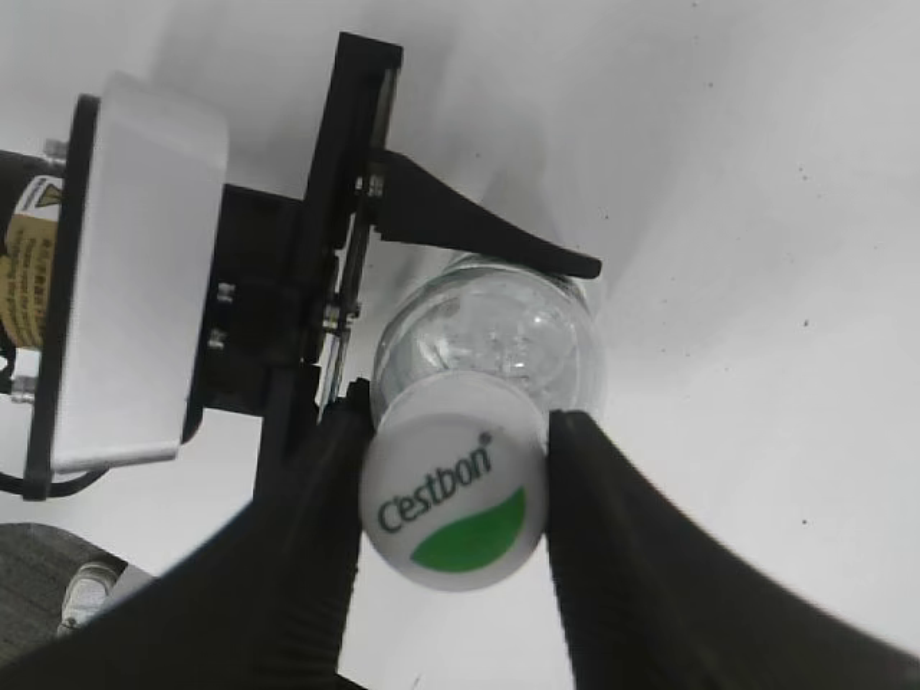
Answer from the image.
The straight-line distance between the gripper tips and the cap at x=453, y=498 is 0.7 cm.
